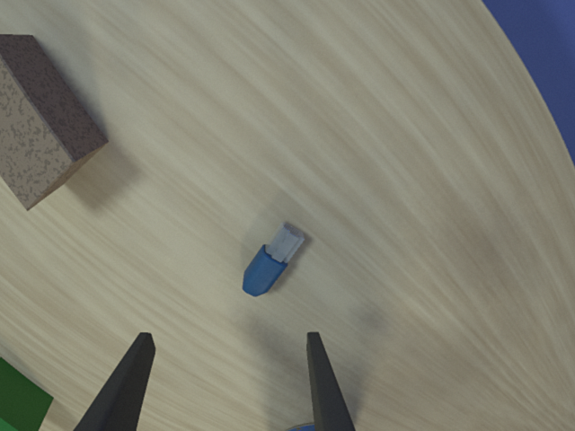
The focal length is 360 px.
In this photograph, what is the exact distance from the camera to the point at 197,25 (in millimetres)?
129

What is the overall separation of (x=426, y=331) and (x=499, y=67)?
0.157 meters

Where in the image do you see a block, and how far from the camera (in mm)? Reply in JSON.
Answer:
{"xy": [10, 400], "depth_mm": 184}

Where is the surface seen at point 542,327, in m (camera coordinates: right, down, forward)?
(0.196, 0.085, 0.219)

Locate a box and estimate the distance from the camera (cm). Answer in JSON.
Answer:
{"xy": [24, 116], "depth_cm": 10.5}

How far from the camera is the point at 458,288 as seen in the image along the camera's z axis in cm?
19.3

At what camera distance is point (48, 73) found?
0.401 feet

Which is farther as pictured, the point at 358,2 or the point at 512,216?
the point at 512,216

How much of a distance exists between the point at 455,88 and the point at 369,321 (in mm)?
133

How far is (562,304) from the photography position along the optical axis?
212mm

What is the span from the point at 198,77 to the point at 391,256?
12.7 centimetres

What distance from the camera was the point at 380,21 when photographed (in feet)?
0.436

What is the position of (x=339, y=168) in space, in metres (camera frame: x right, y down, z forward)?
(0.023, -0.021, 0.159)

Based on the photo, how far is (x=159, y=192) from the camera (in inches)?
6.21

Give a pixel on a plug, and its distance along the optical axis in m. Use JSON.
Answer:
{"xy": [271, 259], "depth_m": 0.161}

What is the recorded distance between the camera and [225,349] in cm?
20.0

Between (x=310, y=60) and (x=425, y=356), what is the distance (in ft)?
0.633

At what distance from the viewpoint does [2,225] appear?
15.8 centimetres
